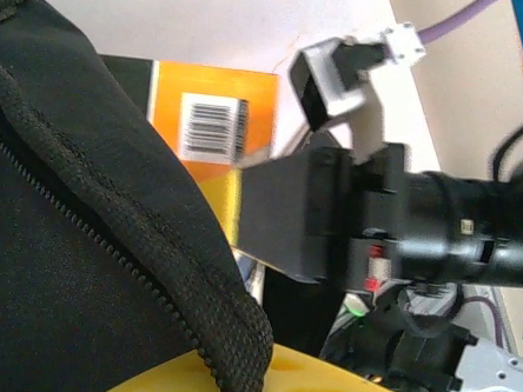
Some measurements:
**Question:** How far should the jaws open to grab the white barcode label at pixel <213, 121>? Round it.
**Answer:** 3 cm

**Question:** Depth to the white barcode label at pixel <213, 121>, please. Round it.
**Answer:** 24 cm

